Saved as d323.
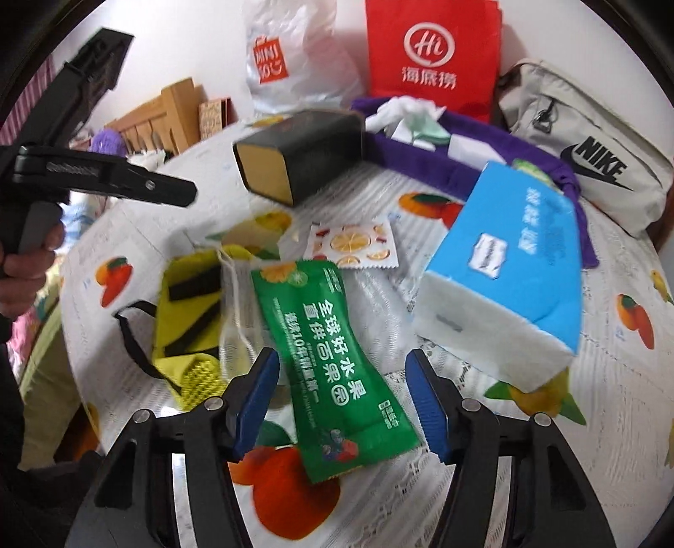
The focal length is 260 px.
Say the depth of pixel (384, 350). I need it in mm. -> ~143 mm
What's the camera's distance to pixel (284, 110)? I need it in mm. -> ~432 mm
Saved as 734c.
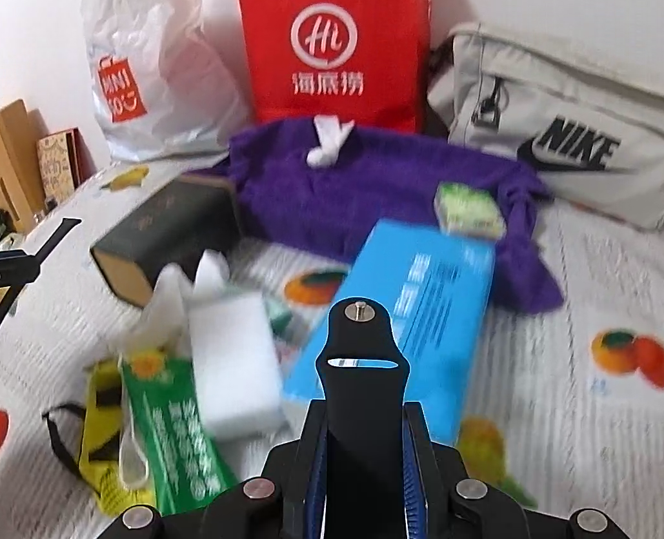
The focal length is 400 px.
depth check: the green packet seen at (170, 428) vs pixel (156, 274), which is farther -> pixel (156, 274)
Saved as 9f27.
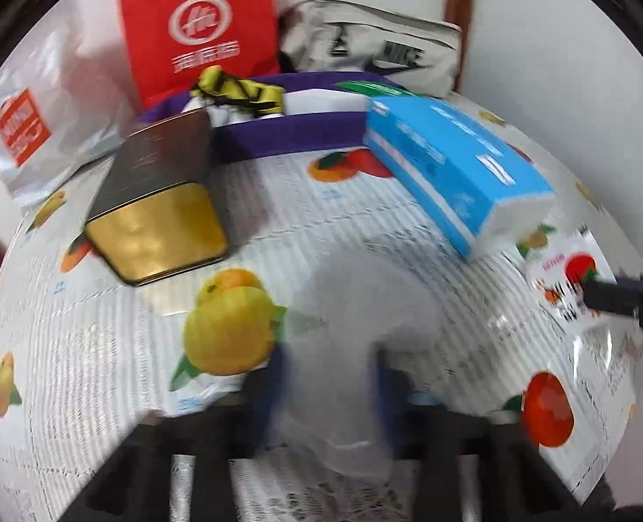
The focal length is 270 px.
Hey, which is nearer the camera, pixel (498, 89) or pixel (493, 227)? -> pixel (493, 227)
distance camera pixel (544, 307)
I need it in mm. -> ~138 mm
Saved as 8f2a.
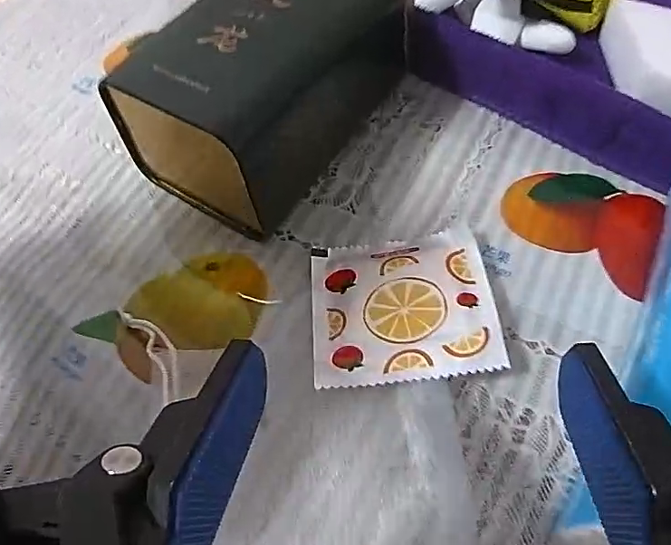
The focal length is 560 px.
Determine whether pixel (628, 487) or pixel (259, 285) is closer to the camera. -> pixel (628, 487)
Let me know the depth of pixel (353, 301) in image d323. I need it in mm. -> ~164 mm
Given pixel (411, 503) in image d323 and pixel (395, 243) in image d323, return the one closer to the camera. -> pixel (411, 503) in image d323
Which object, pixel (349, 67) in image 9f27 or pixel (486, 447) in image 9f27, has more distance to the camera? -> pixel (349, 67) in image 9f27
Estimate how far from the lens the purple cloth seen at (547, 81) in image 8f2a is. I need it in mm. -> ~217 mm
